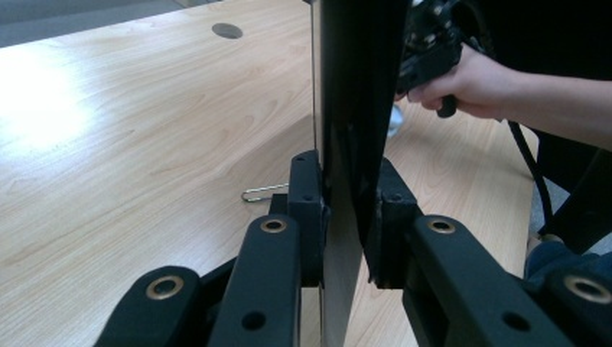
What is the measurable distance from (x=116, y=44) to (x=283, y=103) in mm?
231

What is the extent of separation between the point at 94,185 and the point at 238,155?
13.3 cm

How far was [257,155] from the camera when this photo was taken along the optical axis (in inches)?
13.46

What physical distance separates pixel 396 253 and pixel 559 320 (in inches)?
1.36

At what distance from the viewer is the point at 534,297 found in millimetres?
60

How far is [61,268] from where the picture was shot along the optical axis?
8.70 inches

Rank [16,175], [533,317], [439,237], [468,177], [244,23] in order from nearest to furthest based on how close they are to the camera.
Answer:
[533,317] → [439,237] → [16,175] → [468,177] → [244,23]

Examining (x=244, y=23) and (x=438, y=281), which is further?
(x=244, y=23)

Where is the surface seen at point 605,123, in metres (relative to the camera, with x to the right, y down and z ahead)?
(0.334, -0.054, 0.344)

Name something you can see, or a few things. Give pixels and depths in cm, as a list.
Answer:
- board (354, 109): 6.6 cm
- paper clip (263, 193): 31.1 cm

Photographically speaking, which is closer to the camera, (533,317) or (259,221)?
(533,317)

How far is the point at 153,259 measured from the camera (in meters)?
0.242

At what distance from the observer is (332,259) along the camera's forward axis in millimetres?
94

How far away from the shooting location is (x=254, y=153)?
0.343m

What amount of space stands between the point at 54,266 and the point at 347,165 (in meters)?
0.248

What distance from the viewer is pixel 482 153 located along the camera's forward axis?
46.4cm

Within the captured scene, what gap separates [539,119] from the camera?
361 mm

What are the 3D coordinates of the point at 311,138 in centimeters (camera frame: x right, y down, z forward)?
(0.8, -4.2, 38.4)
